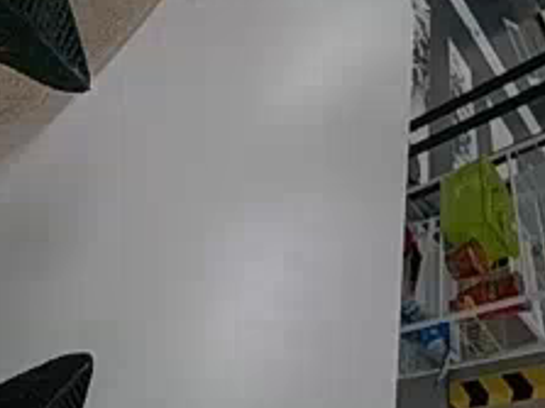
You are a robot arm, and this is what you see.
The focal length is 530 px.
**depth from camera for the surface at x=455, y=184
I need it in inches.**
77.4

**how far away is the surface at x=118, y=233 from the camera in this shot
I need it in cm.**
33.6

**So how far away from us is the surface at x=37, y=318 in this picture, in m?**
0.280

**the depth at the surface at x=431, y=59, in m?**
3.957

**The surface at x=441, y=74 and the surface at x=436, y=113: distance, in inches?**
72.4

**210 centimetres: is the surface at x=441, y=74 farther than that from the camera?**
Yes.

